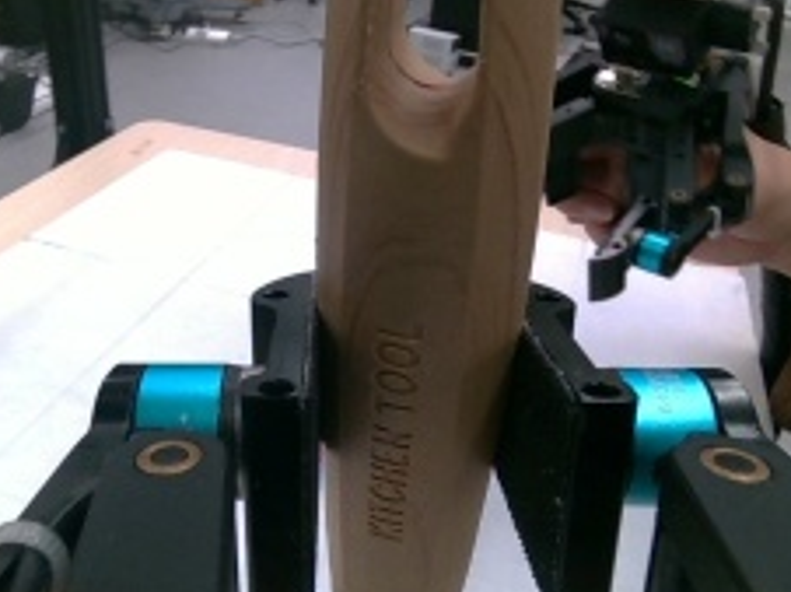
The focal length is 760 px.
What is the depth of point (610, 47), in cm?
32.5
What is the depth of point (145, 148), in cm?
74.5
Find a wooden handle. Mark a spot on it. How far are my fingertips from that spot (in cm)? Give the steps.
Where the fingertips would meet: pixel (397, 351), depth ≈ 11.4 cm
Wooden handle: pixel (432, 138), depth ≈ 7.8 cm
Forward = object depth − fingertip depth = 7.8 − 11.4 = -3.6 cm
Right of the fingertips ≈ 0.1 cm
Down from the fingertips ≈ -2.4 cm
Total distance = √(forward² + right² + down²) = √((-3.6)² + 0.1² + (-2.4)²) = 4.3 cm
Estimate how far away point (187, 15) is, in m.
3.434
